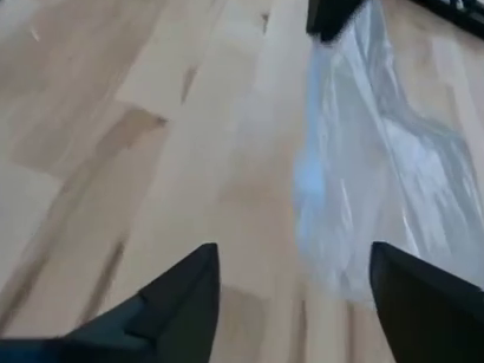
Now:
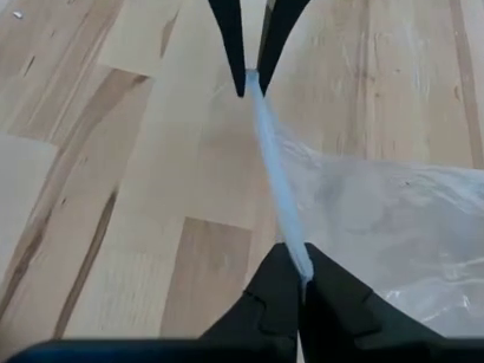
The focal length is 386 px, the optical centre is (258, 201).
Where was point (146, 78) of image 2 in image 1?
[166, 121]
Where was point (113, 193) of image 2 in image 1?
[122, 242]
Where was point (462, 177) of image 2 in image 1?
[467, 261]
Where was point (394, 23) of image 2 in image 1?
[400, 104]
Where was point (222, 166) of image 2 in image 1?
[240, 224]
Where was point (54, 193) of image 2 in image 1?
[52, 234]
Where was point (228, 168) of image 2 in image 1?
[246, 227]
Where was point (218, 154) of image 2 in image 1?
[237, 210]
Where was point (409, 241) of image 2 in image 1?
hidden
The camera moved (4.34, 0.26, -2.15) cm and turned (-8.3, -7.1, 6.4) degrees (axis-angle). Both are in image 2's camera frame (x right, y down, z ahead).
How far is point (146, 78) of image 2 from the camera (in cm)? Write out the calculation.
Match in image 1: (166, 121)
Lens distortion: small
Corrected for the turn = (166, 121) rotated by (8.3, 7.1, -6.4) degrees = (201, 72)
Parallax in x = 201 - 146 = 55 px
Pixels from centre = 201 - 258 = -57 px
Depth = (focal length * move right - pixels from centre * move ahead) / parallax = (386 * 4.34 - (-57) * (-2.15)) / 55 = (1675.24 - 122.55) / 55 = 1552.69 / 55 = 28.2 cm
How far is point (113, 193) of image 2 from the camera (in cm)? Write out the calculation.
Match in image 1: (122, 242)
Lens distortion: small
Corrected for the turn = (122, 242) rotated by (8.3, 7.1, -6.4) degrees = (177, 197)
Parallax in x = 177 - 113 = 64 px
Pixels from centre = 177 - 258 = -81 px
Depth = (focal length * move right - pixels from centre * move ahead) / parallax = (386 * 4.34 - (-81) * (-2.15)) / 64 = (1675.24 - 174.15) / 64 = 1501.09 / 64 = 23.5 cm
